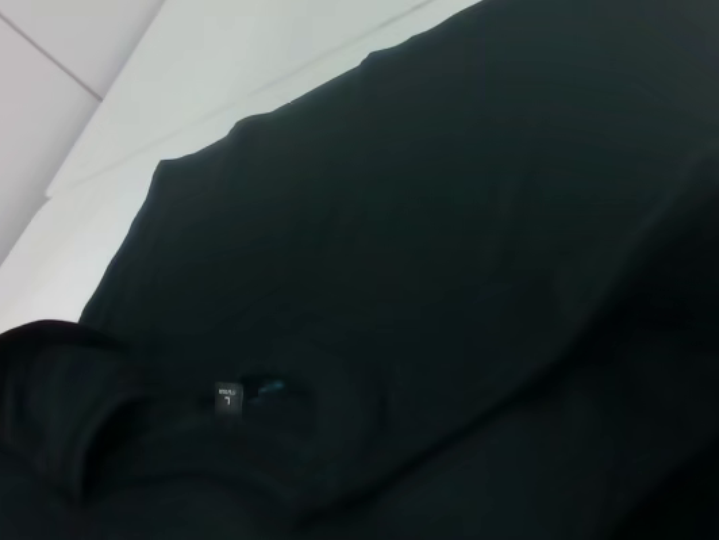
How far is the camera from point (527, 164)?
1.253 ft

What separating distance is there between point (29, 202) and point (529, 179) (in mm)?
806

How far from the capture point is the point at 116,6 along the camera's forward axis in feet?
3.727

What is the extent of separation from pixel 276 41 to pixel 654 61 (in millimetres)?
453

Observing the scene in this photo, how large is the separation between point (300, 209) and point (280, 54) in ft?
0.910

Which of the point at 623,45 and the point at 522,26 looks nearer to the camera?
the point at 623,45

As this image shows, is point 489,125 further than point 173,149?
No

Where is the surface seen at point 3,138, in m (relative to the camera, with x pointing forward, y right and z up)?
(1.007, -0.428, 0.158)

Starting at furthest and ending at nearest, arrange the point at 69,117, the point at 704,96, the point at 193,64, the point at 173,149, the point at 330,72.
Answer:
the point at 69,117 → the point at 193,64 → the point at 173,149 → the point at 330,72 → the point at 704,96

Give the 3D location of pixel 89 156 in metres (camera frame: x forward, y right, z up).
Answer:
(0.961, -0.311, 0.132)

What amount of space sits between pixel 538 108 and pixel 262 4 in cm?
52.3

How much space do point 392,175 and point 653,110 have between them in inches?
5.80

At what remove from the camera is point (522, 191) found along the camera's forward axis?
0.375m

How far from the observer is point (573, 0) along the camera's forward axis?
0.436m

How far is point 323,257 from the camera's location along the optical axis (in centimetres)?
44.9

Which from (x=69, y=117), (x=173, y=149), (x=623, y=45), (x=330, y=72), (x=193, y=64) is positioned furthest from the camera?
(x=69, y=117)

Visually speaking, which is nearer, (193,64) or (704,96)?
(704,96)

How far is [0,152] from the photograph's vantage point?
3.292 feet

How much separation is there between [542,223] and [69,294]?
49.8 centimetres

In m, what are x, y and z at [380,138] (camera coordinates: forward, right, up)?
(0.479, 0.012, 0.077)

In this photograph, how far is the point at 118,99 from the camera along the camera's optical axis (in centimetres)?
103.1

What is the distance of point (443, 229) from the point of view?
0.394 metres

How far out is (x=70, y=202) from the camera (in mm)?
898
